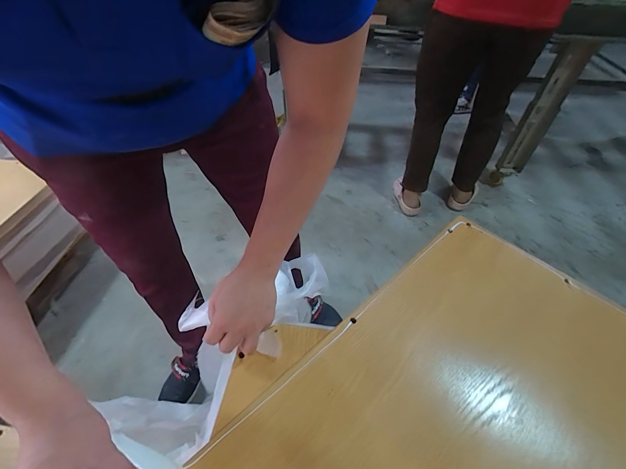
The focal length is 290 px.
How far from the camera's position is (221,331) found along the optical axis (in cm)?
37.5

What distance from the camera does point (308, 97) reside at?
0.960 ft

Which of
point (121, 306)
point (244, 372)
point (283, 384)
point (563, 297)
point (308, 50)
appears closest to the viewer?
point (308, 50)

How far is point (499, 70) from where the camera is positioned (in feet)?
2.99

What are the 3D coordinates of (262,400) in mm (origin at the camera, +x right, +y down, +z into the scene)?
(-62, 202, 355)

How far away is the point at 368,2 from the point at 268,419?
421mm

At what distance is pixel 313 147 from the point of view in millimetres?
330

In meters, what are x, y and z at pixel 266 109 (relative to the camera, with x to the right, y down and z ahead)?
(-0.082, -0.218, 0.509)

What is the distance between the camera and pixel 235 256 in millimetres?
1139

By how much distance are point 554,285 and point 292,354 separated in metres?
0.42

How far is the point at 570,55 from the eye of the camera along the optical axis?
857 millimetres

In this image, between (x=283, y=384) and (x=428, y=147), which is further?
(x=428, y=147)

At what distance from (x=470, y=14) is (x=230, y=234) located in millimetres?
1054

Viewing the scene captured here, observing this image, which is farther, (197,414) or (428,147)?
(428,147)

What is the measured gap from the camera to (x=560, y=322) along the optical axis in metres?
0.46

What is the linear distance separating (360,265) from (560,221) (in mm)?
910

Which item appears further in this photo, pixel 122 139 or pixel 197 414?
pixel 197 414

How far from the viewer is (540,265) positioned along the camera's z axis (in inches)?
18.71

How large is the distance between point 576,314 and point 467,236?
19.4 centimetres

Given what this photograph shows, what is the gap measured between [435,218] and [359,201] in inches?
13.34

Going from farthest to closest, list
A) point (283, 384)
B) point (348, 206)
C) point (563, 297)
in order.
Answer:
point (348, 206) > point (563, 297) > point (283, 384)

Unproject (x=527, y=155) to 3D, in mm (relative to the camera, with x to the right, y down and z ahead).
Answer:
(868, -320, 1183)

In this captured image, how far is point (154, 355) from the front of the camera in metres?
0.89
